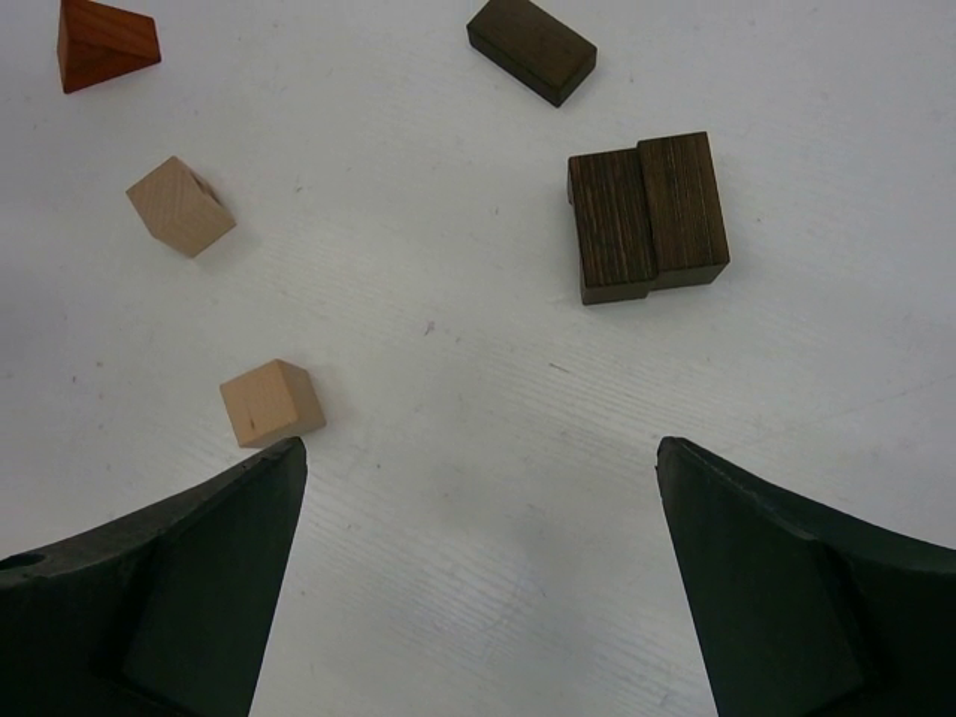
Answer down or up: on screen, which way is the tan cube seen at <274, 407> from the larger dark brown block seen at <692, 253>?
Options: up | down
down
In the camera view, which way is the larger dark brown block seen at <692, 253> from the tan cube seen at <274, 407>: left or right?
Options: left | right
right
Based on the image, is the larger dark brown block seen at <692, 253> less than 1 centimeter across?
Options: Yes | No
No
